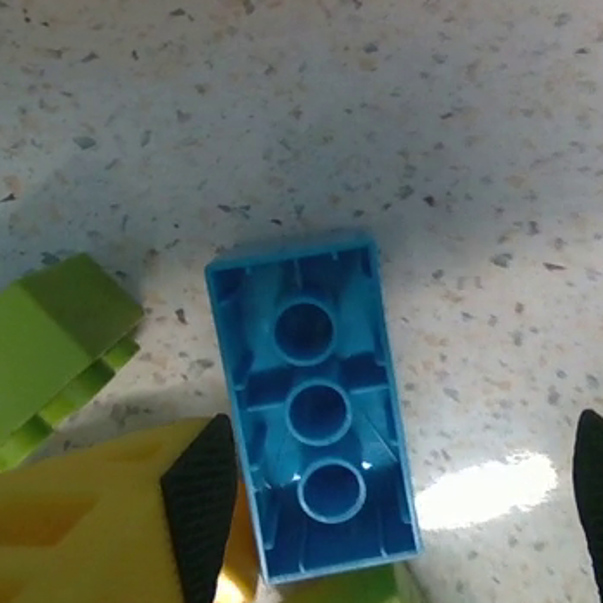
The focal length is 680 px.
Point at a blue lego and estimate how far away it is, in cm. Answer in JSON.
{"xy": [299, 318], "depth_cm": 13.2}
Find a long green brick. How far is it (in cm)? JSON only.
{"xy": [42, 349], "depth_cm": 11.4}
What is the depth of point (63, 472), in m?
0.072
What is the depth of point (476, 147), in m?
0.148
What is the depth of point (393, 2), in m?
0.144
